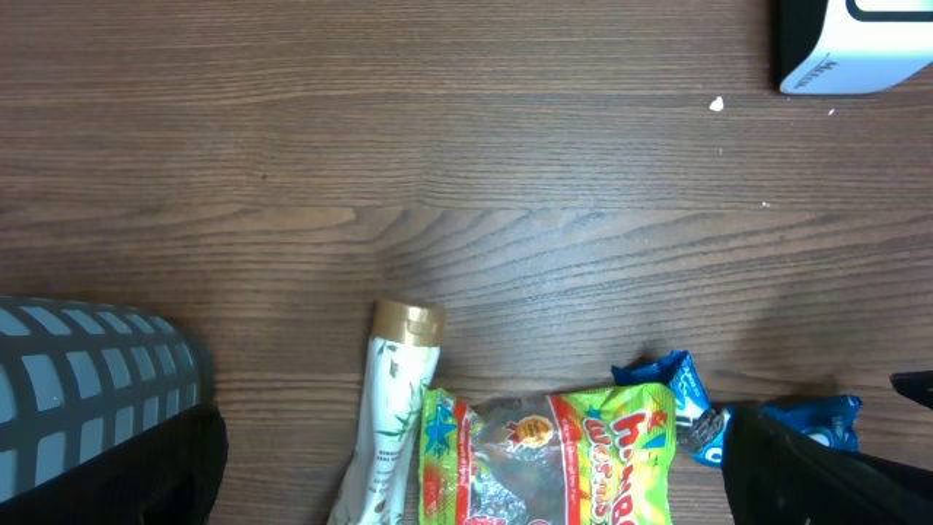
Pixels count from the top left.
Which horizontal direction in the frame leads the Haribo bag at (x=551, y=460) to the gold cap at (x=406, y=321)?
left
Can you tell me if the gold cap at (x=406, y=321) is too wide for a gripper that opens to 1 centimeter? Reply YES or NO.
YES
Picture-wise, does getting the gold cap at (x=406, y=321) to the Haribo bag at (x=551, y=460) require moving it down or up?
down
